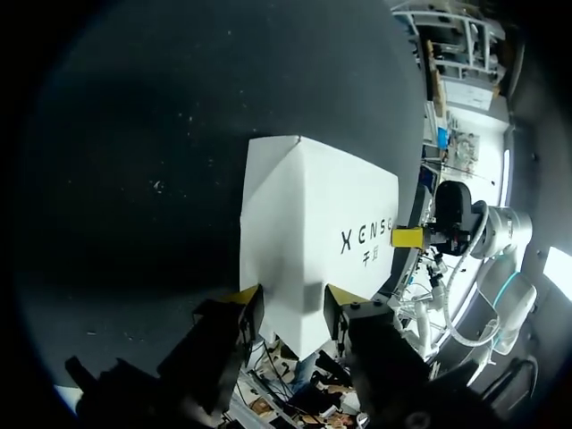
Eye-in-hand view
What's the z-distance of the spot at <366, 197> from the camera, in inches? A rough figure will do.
6 inches
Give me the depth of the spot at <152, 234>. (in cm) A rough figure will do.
8 centimetres
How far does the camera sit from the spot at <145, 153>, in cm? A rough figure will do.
7 centimetres
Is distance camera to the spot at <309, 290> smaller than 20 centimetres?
yes
